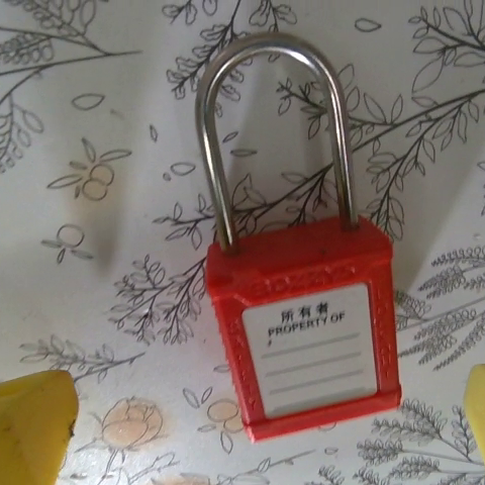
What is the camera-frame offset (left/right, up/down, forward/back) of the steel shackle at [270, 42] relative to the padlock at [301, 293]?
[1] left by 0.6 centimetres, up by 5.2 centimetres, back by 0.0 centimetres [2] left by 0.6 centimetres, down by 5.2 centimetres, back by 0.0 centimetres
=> [1]
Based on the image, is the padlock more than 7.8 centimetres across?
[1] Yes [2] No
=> [2]
